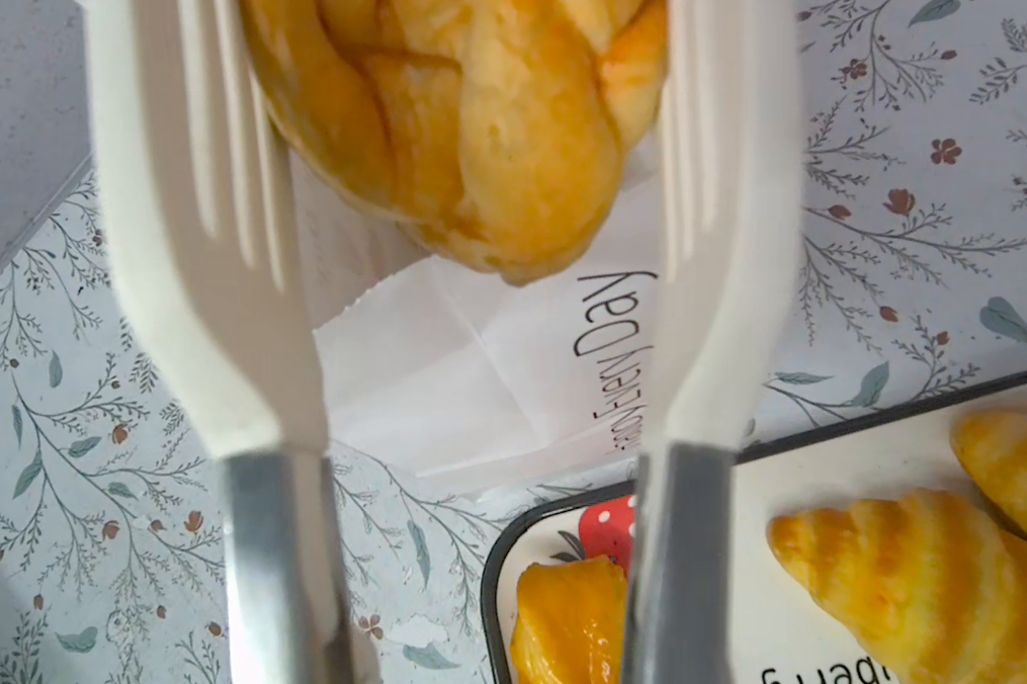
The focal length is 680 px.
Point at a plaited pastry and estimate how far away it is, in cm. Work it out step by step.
Position in the image: (952, 601)
Endpoints: (901, 683), (1010, 534)
Size in the image = √((1010 - 901)² + (683 - 534)²) = 185 px
Physical size ≈ 7.6 cm
Distance from the camera = focal length × physical size / size in the image = 680 × 7.6 / 185 = 27.9 cm
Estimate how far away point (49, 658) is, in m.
0.40
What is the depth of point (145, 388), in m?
0.45
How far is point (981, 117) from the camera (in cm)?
39.4
